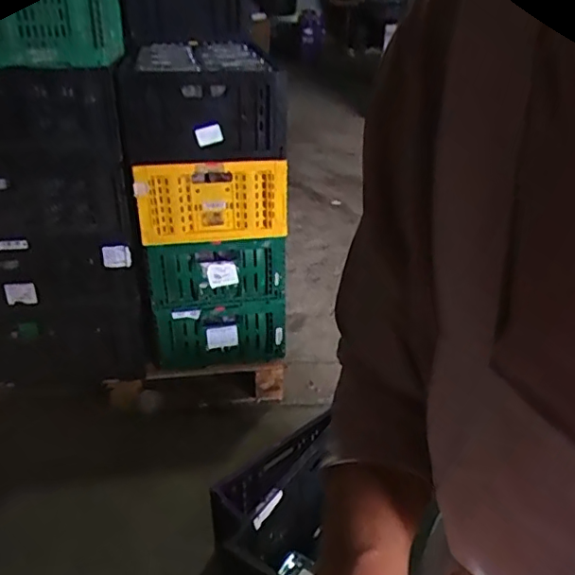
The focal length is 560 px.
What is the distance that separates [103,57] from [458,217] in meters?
0.98

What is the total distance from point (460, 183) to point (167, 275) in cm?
119.3

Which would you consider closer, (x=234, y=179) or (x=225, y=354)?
(x=234, y=179)

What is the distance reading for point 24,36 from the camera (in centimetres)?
91.3

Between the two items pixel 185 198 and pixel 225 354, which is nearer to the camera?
pixel 185 198

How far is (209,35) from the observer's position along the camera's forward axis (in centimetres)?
139.2

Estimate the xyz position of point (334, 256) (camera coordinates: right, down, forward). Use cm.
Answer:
(19.5, -12.8, 234.1)

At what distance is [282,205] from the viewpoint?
4.464 ft

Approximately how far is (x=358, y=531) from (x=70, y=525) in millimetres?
1256

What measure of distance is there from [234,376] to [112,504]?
0.45 m

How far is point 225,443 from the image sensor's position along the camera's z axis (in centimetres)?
156.0

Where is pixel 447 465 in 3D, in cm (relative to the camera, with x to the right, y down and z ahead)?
(8.2, 9.1, 28.8)

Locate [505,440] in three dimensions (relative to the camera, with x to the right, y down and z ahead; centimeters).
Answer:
(9.2, 6.4, 23.7)

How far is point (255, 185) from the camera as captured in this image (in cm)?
131.8

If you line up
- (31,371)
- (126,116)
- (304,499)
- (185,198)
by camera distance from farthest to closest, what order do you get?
(31,371)
(185,198)
(126,116)
(304,499)

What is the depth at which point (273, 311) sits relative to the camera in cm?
152.2

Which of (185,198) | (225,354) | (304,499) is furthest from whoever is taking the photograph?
(225,354)

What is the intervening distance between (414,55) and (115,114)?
3.186ft

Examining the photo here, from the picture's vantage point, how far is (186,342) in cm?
149.9

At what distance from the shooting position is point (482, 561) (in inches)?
11.03

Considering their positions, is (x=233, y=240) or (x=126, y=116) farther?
(x=233, y=240)

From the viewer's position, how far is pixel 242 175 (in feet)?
4.23

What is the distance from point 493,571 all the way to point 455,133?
0.21m
